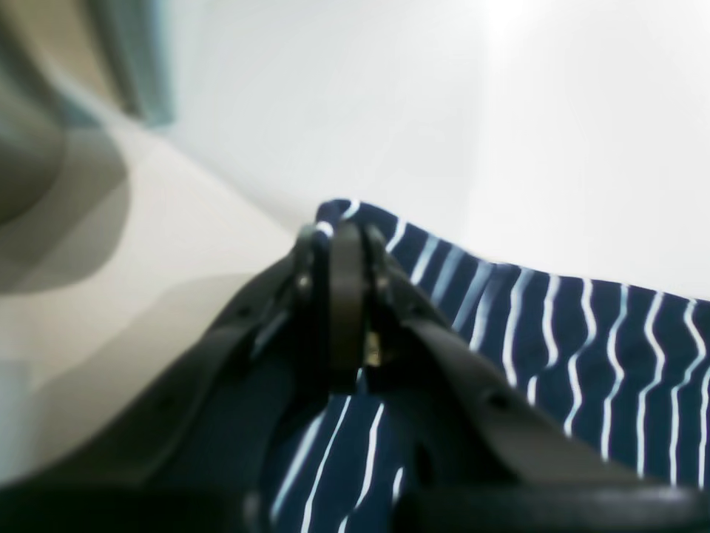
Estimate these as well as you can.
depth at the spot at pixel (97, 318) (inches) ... 7.0
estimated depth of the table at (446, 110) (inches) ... 9.4
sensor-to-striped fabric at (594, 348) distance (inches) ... 9.4
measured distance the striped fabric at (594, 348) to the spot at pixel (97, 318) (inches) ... 10.4
